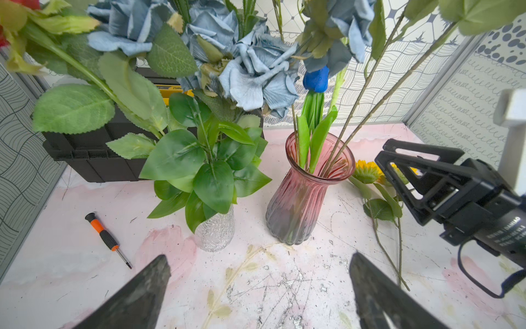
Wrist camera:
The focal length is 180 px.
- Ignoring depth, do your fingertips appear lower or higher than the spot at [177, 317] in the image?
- higher
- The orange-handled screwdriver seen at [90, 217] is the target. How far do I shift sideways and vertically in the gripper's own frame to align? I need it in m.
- left by 0.336 m, down by 0.173 m
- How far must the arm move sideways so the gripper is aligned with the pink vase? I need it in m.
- right by 0.057 m
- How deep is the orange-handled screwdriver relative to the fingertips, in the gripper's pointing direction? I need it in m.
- 0.217 m
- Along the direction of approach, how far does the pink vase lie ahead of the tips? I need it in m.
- 0.182 m
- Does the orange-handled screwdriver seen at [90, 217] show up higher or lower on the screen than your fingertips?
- higher
